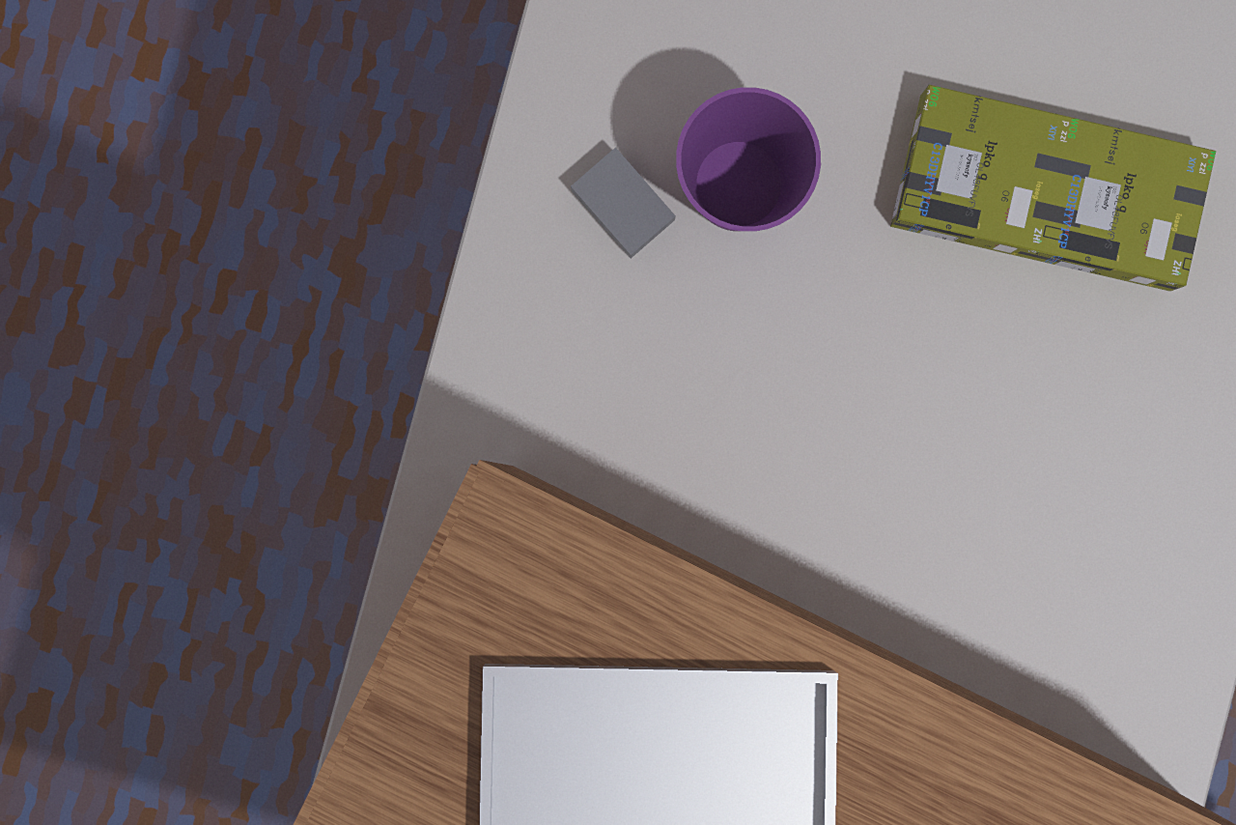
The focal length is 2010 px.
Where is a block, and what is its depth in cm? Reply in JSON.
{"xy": [623, 203], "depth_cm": 127.4}
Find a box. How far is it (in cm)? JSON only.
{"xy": [1053, 188], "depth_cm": 125.8}
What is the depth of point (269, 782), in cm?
210.1
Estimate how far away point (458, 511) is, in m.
0.980
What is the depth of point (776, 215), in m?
1.236
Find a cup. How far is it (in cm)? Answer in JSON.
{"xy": [748, 159], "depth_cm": 129.3}
